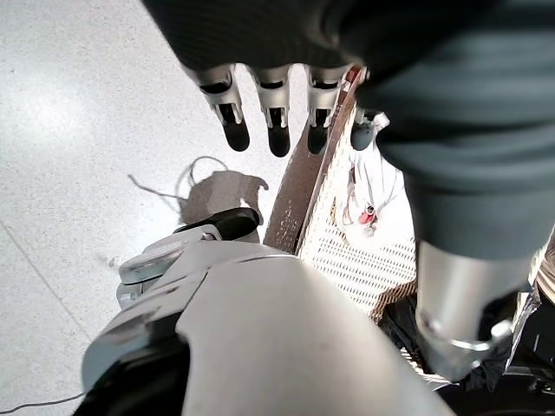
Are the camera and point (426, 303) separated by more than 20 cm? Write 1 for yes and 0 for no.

0

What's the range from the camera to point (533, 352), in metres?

approx. 0.484 m

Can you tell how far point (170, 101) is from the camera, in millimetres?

approx. 571 mm

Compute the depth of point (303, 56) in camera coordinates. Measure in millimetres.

approx. 74 mm

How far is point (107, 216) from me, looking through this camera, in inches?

approx. 22.5 in

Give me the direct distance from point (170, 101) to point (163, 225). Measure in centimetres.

approx. 26.3 cm

